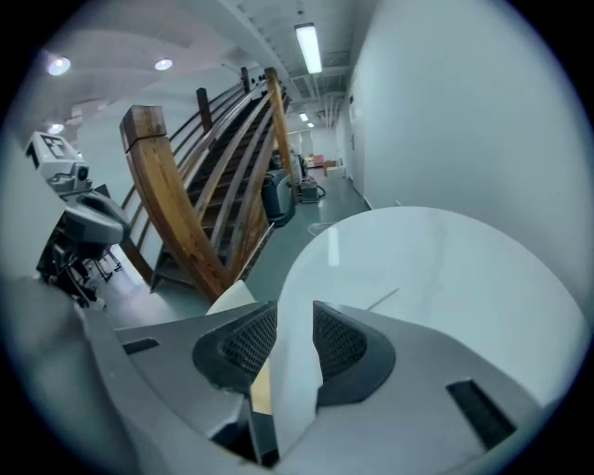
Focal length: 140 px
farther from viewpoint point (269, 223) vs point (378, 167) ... Point (269, 223)
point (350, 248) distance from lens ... 0.24m
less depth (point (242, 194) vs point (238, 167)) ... Point (238, 167)
